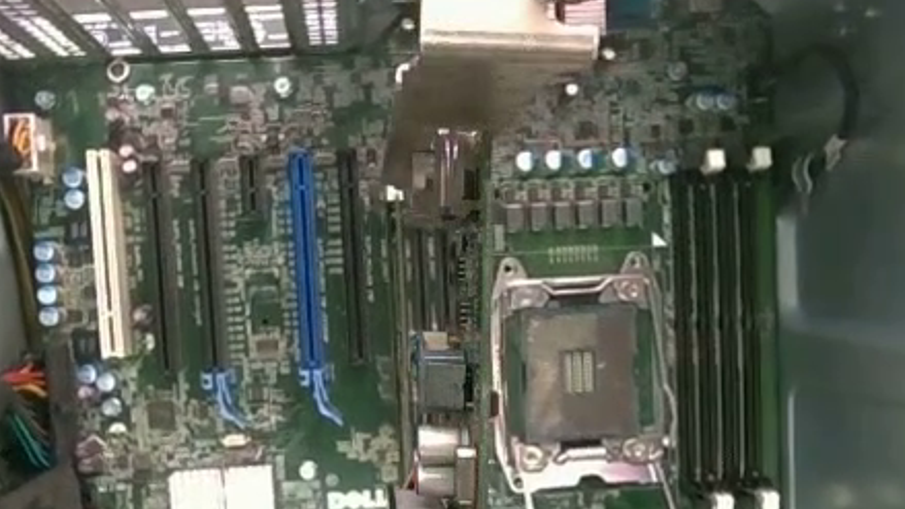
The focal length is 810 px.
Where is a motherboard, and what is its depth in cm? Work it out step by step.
Location: (293, 351)
Edge pixels: (77, 367), (772, 317)
Size in the image = √((772 - 77)² + (367 - 317)²) = 697 px
Real size ≈ 30.3 cm
Distance = focal length · real size / size in the image = 810 · 30.3 / 697 = 35.2 cm
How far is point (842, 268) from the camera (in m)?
0.314
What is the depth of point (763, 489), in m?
0.351
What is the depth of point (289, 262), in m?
0.349
